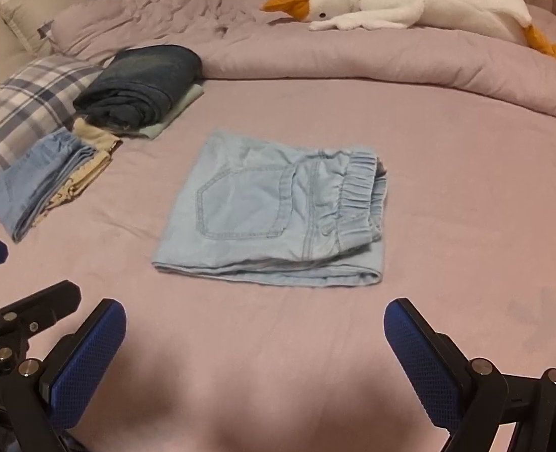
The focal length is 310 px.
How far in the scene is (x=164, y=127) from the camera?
1.762 ft

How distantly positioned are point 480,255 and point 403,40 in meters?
0.472

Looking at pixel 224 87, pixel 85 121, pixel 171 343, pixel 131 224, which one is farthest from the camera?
pixel 224 87

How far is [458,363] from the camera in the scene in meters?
0.070

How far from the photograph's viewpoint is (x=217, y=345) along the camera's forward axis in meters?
0.263

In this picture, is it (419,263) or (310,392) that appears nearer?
(310,392)

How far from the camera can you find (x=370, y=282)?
0.281 m

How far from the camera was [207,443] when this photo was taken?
0.664ft

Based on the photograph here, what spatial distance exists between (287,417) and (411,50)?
2.057 ft

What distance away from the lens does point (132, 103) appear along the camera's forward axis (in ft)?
1.610

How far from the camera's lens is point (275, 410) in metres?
0.218

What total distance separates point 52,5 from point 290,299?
1195 millimetres

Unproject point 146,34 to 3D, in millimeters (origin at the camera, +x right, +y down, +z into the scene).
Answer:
(-399, -585, 757)

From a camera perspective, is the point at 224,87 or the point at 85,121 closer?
the point at 85,121

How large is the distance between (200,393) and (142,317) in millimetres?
104

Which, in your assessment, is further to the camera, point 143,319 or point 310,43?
point 310,43

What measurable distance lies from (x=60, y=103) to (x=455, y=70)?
82.1 centimetres

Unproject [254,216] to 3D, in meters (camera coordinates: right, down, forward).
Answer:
(-0.026, -0.010, 0.352)

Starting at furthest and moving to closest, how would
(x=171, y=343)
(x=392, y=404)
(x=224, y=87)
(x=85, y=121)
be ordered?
(x=224, y=87), (x=85, y=121), (x=171, y=343), (x=392, y=404)

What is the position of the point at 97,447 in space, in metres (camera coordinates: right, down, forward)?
(-0.161, 0.209, 0.195)

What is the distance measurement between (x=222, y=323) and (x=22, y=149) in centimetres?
52.6

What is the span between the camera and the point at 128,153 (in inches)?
19.77

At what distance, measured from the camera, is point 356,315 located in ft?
0.861
